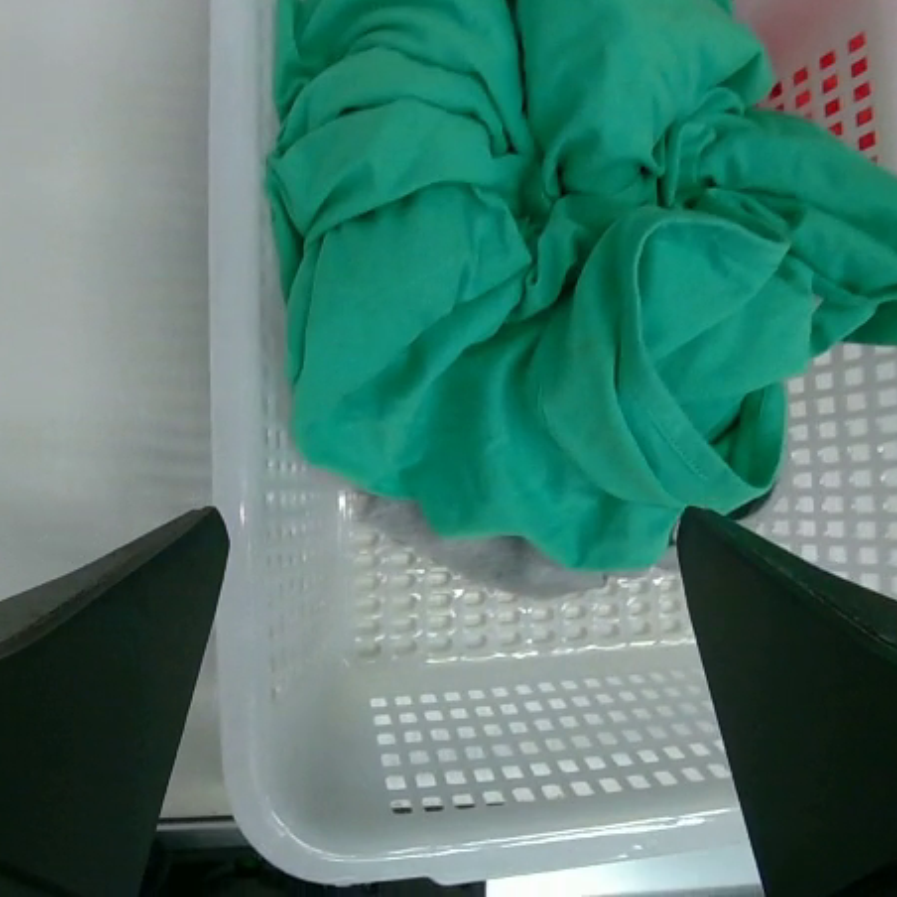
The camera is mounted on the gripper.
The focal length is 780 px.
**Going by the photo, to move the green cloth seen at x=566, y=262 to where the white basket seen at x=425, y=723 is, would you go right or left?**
left

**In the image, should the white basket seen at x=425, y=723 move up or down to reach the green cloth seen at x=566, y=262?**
up

